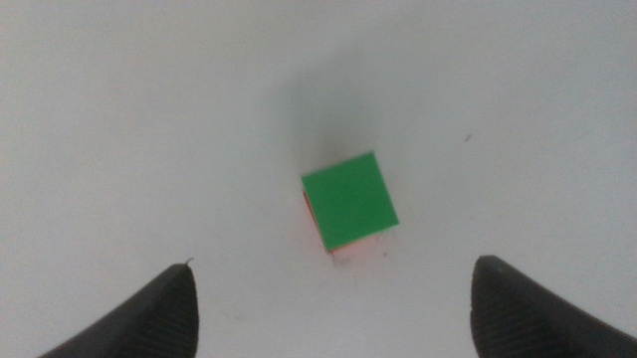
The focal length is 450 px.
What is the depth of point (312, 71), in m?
0.41
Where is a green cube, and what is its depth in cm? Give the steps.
Location: (345, 190)
Endpoints: (314, 214), (385, 188)
Apparent size = sqrt((385 - 314)^2 + (214 - 188)^2) = 76 px
Physical size ≈ 4.7 cm
Distance = focal length * physical size / apparent size = 450 * 4.7 / 76 = 27.8 cm
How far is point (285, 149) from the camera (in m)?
0.40
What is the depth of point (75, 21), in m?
0.42
